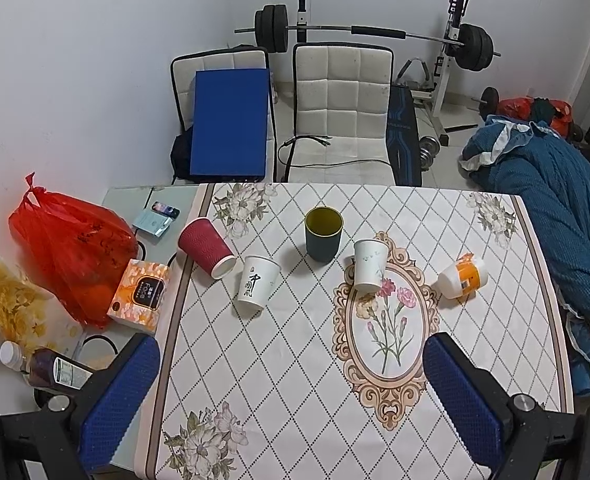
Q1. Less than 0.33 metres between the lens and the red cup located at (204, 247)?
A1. No.

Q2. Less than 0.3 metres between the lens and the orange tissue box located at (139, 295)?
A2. No.

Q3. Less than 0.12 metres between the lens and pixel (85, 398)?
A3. Yes.

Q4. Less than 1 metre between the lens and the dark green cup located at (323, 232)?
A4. Yes.

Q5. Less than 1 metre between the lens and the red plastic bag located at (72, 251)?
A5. Yes.

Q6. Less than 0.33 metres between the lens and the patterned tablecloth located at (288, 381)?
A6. No.

